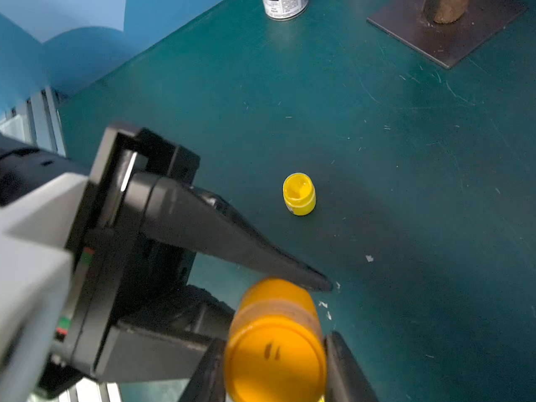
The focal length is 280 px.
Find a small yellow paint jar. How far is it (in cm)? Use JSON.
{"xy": [298, 185], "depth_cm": 29.2}
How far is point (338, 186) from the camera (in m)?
0.311
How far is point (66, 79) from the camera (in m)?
0.505
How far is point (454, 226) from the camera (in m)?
0.268
